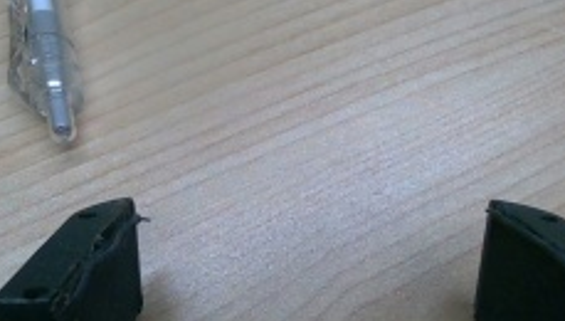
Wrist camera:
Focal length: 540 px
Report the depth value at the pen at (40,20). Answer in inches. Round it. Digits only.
5

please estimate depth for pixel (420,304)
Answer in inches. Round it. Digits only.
4

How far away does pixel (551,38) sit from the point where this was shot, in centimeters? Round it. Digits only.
15

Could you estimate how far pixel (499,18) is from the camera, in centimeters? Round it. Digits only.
15

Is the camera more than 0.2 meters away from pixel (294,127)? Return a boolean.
false

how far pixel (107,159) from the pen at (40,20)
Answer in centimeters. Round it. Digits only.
4

